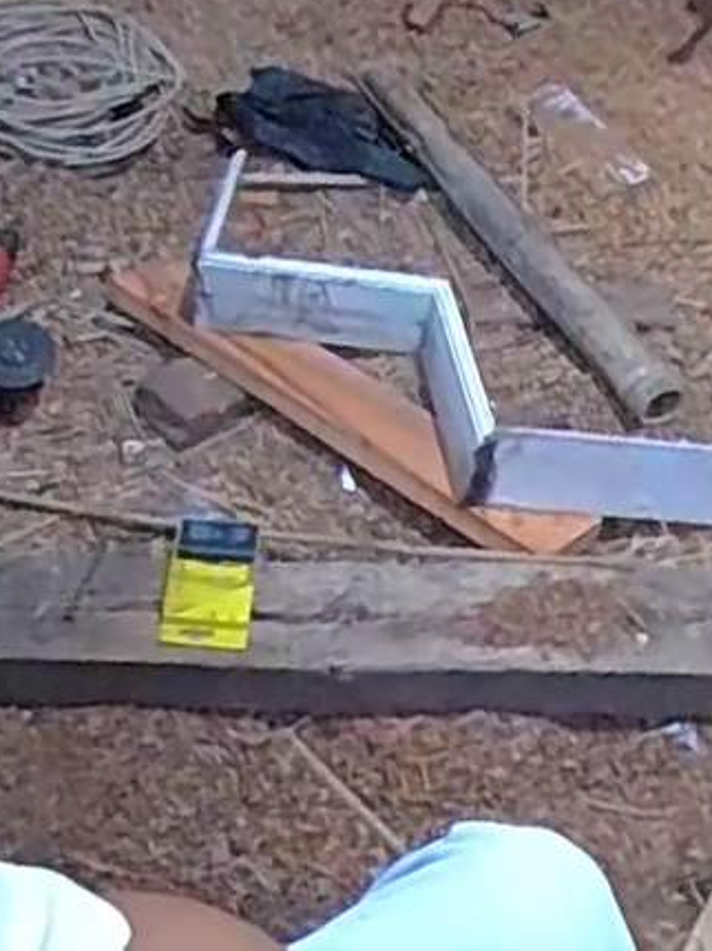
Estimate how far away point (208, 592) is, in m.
1.106
